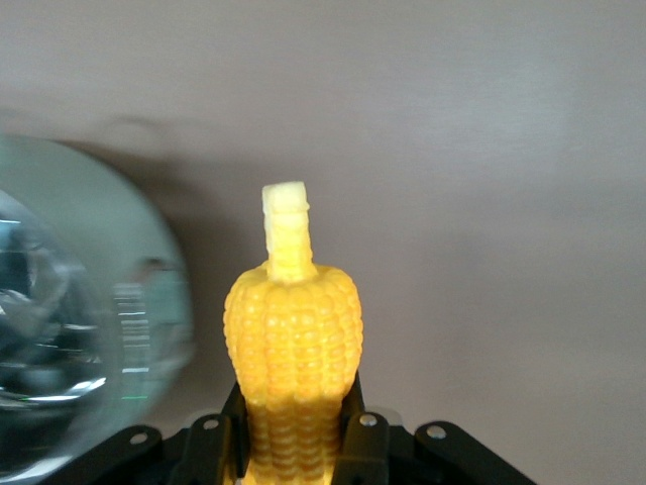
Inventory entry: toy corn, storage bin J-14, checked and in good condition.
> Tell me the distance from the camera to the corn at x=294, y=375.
0.121 m
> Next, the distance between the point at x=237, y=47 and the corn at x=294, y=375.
0.272 m
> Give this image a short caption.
Yellow toy corn in a black gripper
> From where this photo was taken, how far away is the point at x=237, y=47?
0.303 m
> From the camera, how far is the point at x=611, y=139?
0.320 m
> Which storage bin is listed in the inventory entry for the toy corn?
Bin J-14
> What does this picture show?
A black gripper holds a yellow toy ear of corn upright in front of a plain grey surface, with a shiny round object at the left edge.
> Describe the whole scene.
A yellow corn-shaped object with a pale stem is held between two black gripper fingers at the bottom of the view. On the left is part of a blurry, rounded, pale green object with a shiny, reflective inside. The background is a plain grey surface with soft shadows on it.
